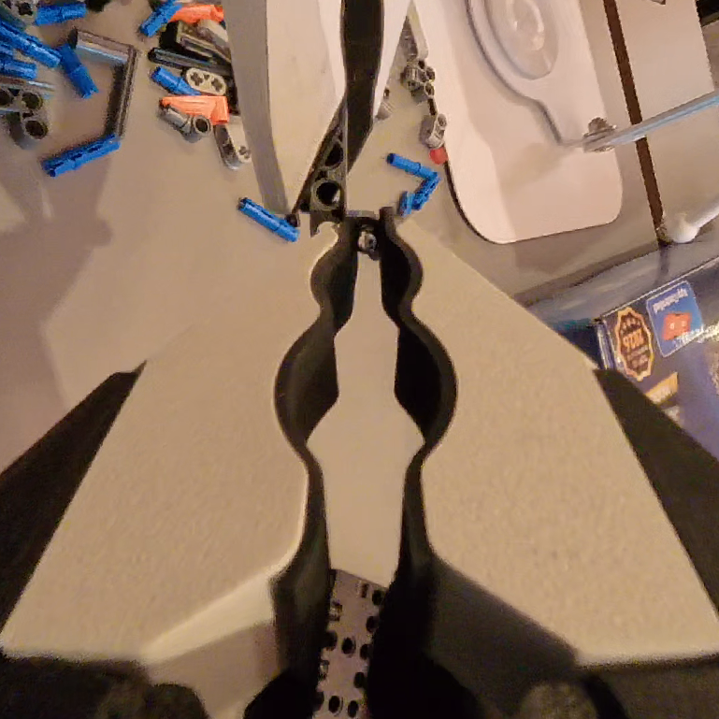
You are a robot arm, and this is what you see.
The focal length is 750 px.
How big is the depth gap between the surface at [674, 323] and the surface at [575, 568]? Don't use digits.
two hundred seventy-three millimetres
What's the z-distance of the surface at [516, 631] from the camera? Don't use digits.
sixty-eight millimetres
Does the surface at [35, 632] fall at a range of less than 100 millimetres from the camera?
yes
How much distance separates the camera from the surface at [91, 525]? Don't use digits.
seventy-six millimetres
